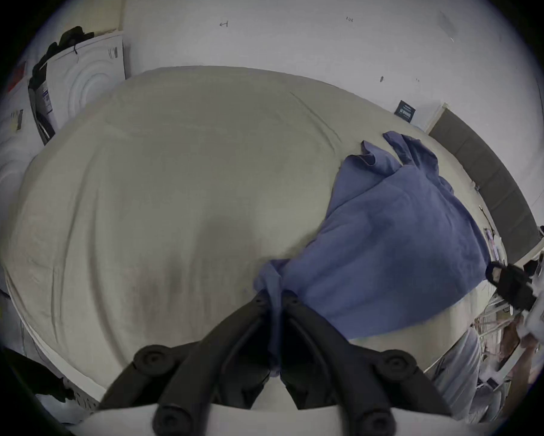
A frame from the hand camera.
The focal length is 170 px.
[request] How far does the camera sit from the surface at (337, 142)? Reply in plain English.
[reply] That's 26.3 centimeters.
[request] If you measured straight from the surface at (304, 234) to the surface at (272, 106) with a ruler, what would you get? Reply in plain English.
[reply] My estimate is 28.9 centimeters.
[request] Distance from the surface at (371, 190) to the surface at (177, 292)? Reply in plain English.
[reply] Close to 23.4 centimeters.
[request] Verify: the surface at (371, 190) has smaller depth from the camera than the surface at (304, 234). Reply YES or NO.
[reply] NO
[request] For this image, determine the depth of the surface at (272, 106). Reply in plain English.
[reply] 30.4 centimeters.
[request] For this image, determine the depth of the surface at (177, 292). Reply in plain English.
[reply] Estimated at 10.7 centimeters.
